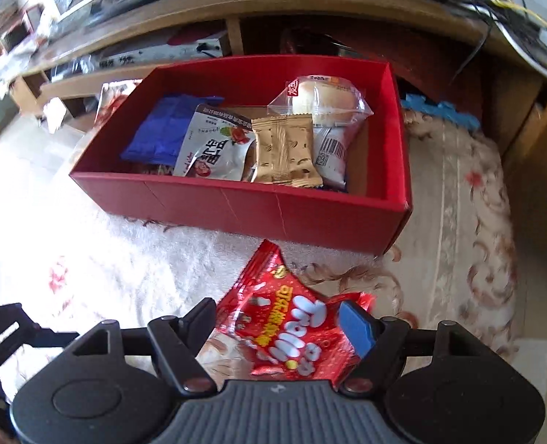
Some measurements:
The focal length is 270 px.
Along the camera's viewing axis, the surface at x=381, y=293 is 18.7cm out.
Along the camera's viewing axis, the surface at x=94, y=68 is 41.2cm out.
Along the camera's viewing axis, the surface at x=105, y=308 is 20.5cm out.
Along the camera's viewing axis, the surface at x=112, y=305 is 20.7cm out.
Along the camera's viewing axis, the surface at x=469, y=318 is 16.3cm out.
Along the camera's viewing axis, the surface at x=298, y=112 is 22.1cm out.
Seen from the camera, the surface at x=272, y=62 lies at a depth of 26.0cm.
